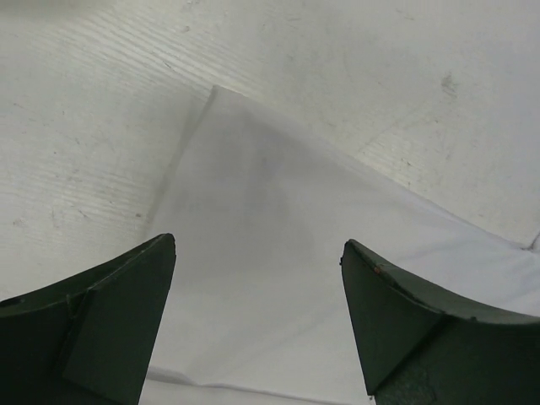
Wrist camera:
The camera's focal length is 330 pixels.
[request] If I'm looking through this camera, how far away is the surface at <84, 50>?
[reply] Roughly 0.192 m.
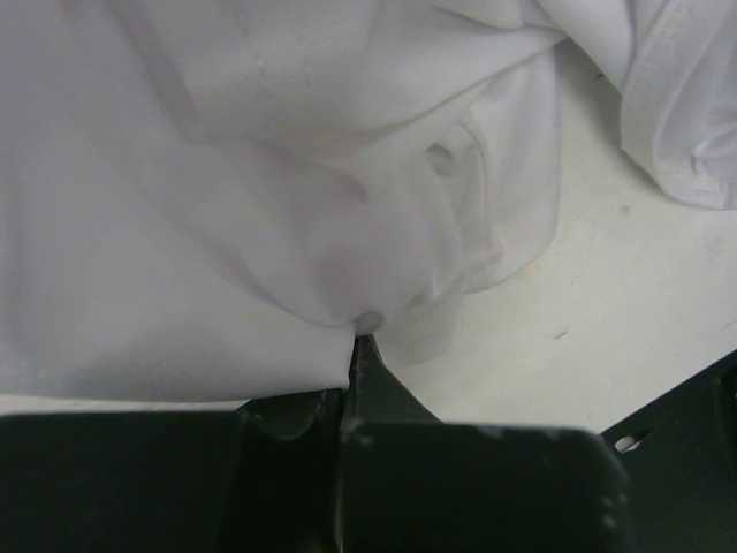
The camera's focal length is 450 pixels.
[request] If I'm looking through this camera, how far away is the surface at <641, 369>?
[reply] Roughly 0.206 m.
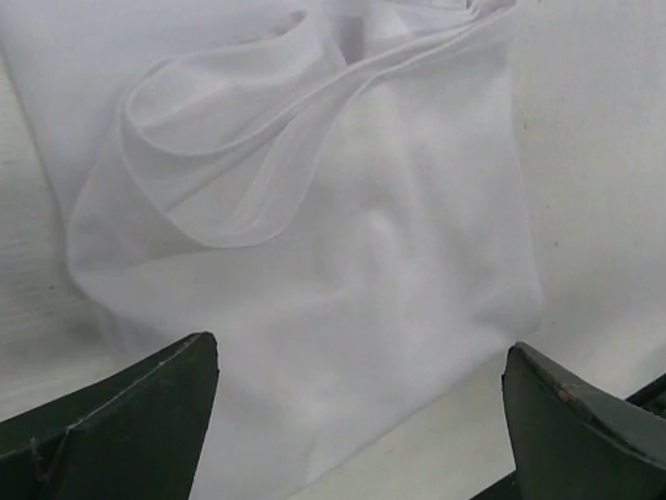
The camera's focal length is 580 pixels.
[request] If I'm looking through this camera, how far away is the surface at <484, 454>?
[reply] Roughly 0.345 m.
